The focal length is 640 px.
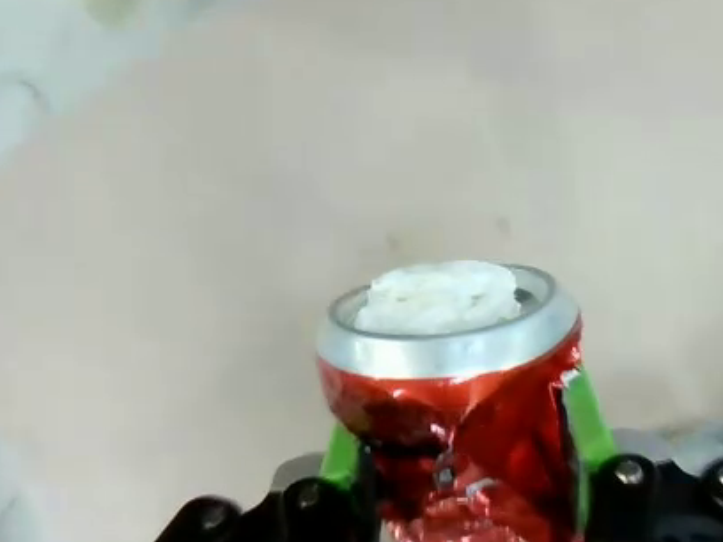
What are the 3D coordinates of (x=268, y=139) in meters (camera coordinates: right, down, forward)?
(-0.052, -0.072, 0.348)

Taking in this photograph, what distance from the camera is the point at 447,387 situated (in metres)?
0.106

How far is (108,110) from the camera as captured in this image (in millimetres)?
362

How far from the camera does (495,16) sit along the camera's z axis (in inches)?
12.75

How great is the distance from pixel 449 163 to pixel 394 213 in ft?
0.129

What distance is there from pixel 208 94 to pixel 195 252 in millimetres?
90

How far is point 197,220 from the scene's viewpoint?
357 millimetres

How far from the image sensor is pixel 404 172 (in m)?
0.337

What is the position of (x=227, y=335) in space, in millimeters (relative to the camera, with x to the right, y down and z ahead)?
(-76, 37, 359)

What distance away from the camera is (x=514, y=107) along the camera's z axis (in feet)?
1.069

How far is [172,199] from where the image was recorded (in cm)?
35.9

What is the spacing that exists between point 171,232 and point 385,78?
0.489 ft

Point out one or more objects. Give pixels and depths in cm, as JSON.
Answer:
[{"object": "dented shiny red can", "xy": [450, 399], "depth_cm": 10.7}]

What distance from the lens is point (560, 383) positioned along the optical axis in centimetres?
11.9

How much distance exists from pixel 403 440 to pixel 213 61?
0.965 ft

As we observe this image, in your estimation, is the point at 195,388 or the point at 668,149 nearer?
the point at 668,149

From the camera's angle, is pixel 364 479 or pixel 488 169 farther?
pixel 488 169

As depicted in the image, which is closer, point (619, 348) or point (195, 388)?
point (619, 348)
